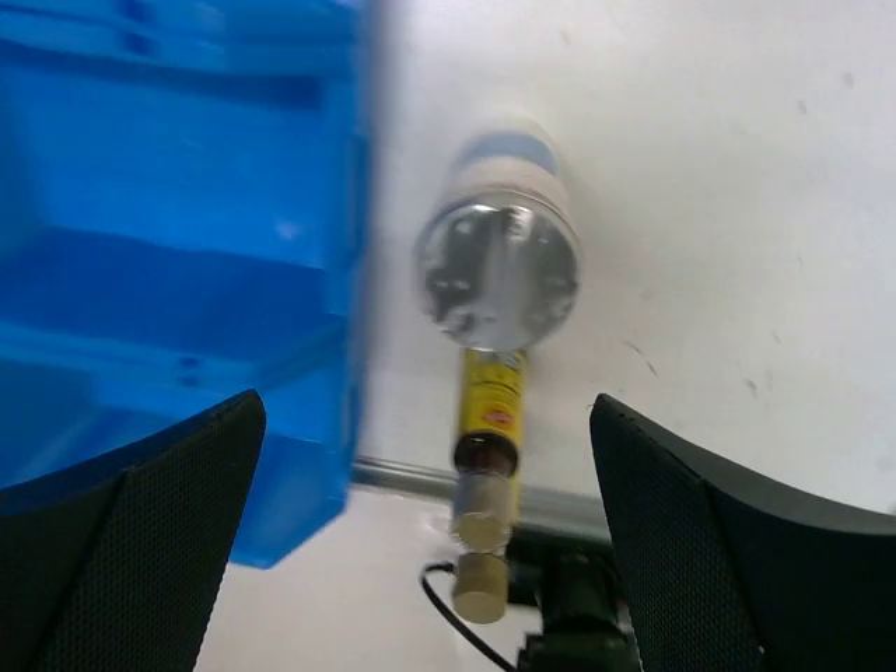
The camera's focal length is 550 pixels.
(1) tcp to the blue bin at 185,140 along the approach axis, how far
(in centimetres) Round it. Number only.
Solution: 22
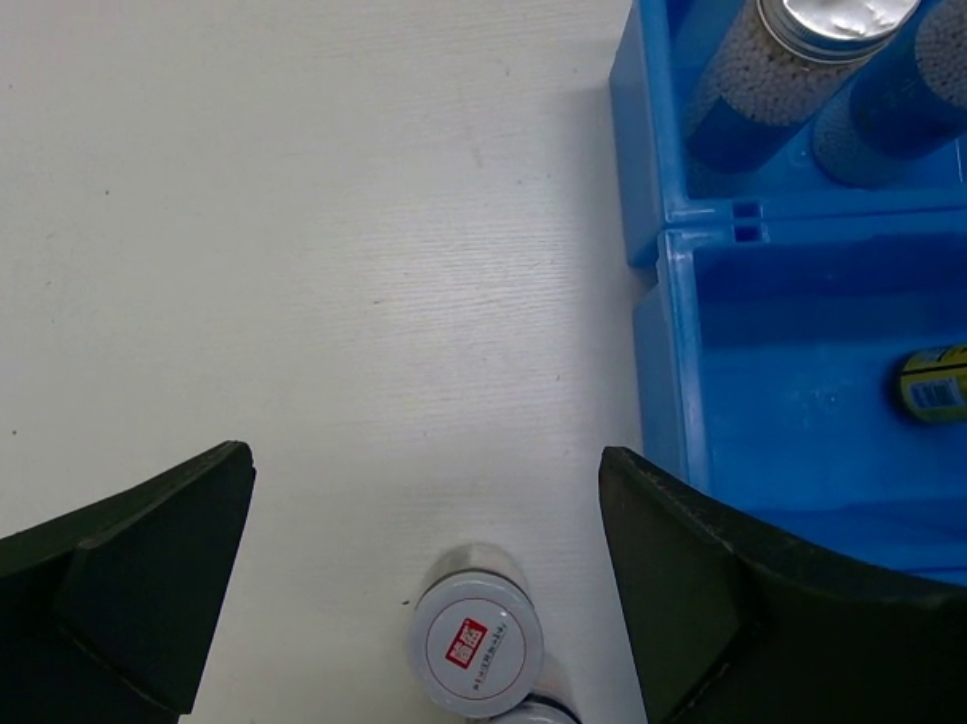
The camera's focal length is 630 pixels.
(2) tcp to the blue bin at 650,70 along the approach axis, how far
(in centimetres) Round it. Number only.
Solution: 21
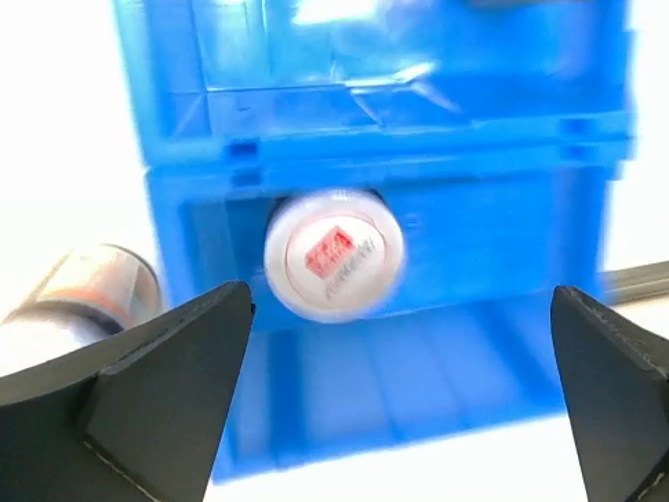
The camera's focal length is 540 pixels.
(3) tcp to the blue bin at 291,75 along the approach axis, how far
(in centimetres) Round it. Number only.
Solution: 17
